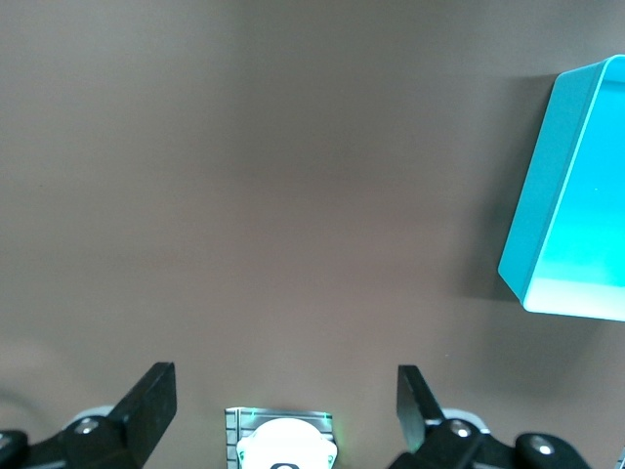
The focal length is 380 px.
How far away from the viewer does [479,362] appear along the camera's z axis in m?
0.659

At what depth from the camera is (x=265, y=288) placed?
61.1 cm

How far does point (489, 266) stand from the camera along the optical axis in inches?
23.60

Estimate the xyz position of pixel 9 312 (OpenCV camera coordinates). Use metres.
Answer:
(-0.509, 0.127, 0.624)

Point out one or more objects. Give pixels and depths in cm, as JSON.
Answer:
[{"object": "box", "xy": [542, 194], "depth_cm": 49.7}]

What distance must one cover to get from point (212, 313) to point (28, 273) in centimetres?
29.8

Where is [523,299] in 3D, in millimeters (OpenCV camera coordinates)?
(283, 86, 509)

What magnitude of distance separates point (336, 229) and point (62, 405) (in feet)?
1.978

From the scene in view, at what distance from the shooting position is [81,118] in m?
0.523

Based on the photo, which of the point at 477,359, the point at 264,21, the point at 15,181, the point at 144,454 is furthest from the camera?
the point at 477,359

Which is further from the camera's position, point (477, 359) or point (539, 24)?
point (477, 359)

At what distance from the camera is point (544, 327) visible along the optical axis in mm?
638

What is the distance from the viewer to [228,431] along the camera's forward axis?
0.710m

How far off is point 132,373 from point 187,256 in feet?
0.844

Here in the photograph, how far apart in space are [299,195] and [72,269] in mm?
383

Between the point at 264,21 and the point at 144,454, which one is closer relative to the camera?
the point at 144,454

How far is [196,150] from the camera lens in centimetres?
53.8

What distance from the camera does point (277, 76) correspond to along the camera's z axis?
0.507 metres
